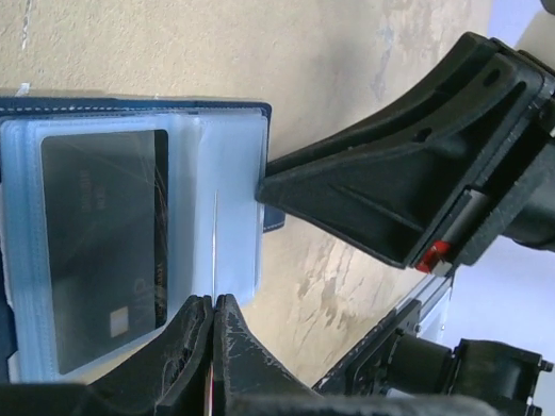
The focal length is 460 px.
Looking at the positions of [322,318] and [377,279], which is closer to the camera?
[322,318]

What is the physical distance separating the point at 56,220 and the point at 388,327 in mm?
438

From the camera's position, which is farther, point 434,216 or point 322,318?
point 322,318

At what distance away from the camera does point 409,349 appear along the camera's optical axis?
0.499 metres

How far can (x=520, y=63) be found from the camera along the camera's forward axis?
18.9 centimetres

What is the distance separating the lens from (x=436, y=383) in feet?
1.541

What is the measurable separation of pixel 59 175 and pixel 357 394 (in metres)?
0.399

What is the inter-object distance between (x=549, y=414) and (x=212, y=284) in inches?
13.82

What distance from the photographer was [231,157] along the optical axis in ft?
0.699

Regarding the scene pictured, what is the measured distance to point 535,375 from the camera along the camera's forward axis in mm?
429

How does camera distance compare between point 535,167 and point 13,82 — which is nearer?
point 13,82

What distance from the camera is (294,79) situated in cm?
26.7

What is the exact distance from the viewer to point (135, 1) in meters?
0.167

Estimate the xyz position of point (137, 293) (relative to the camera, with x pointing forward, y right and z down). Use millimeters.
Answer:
(186, -58, 36)

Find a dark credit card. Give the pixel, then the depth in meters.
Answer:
(104, 234), 0.166 meters

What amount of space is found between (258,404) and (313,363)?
368mm

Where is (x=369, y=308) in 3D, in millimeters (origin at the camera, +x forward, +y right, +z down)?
(469, 92, 102)

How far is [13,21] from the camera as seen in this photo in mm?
131
